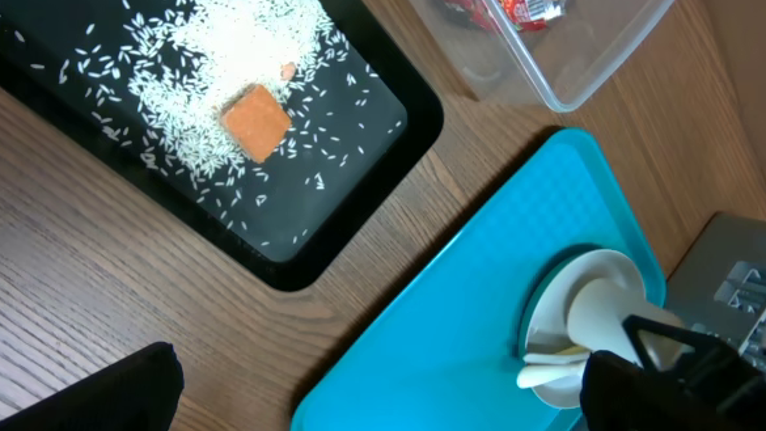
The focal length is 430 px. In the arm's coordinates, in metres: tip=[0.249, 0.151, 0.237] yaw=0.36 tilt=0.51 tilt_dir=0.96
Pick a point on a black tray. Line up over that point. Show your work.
Black tray: at (309, 219)
Spot straight below the gripper: (244, 205)
Gap right in the picture ~ 0.049 m
Gap up in the picture ~ -0.014 m
Picture right, in the arm's axes = (cos(yaw), sin(yaw)) = (cos(0.36), sin(0.36)) = (0.936, 0.352)
Picture up, in the arm's axes = (-sin(yaw), cos(yaw)) = (-0.352, 0.936)
Move = gap right * picture right + gap up * picture up = 0.049 * (0.936, 0.352) + (-0.014) * (-0.352, 0.936) = (0.051, 0.004) m
New position = tip + move = (0.249, 0.151) + (0.051, 0.004) = (0.300, 0.155) m
Distance to move = sqrt(0.051**2 + 0.004**2) = 0.051 m
Lined up already (within 0.02 m)? 0.051 >= 0.02, so no
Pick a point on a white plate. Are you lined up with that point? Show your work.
White plate: at (604, 263)
Spot straight below the gripper: (244, 205)
Gap right in the picture ~ 0.372 m
Gap up in the picture ~ -0.083 m
Picture right, in the arm's axes = (cos(yaw), sin(yaw)) = (cos(0.36), sin(0.36)) = (0.936, 0.352)
Picture up, in the arm's axes = (-sin(yaw), cos(yaw)) = (-0.352, 0.936)
Move = gap right * picture right + gap up * picture up = 0.372 * (0.936, 0.352) + (-0.083) * (-0.352, 0.936) = (0.377, 0.053) m
New position = tip + move = (0.249, 0.151) + (0.377, 0.053) = (0.626, 0.204) m
Distance to move = sqrt(0.377**2 + 0.053**2) = 0.381 m
Lined up (within 0.02 m)? 0.381 >= 0.02, so no
